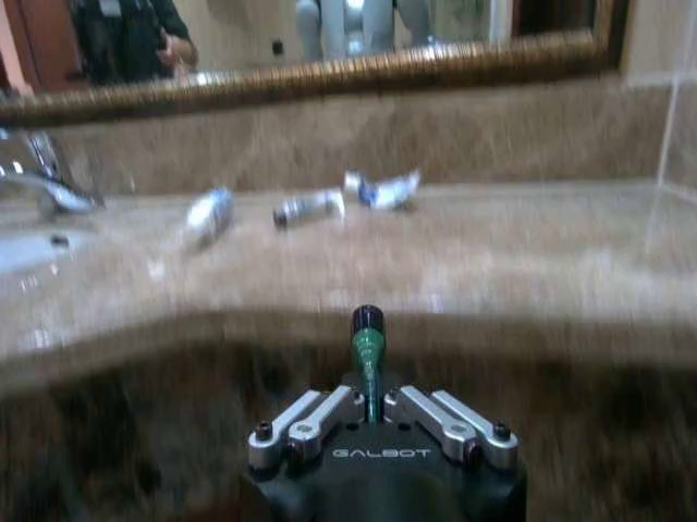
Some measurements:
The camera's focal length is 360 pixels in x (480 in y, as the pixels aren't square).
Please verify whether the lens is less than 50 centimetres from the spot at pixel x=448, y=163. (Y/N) N
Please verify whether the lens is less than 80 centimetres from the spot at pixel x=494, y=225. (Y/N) Y
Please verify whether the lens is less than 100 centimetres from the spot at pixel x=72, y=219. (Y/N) Y
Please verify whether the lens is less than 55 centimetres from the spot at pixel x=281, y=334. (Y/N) Y
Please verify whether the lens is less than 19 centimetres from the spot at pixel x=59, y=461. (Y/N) N
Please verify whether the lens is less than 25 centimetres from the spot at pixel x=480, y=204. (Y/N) N
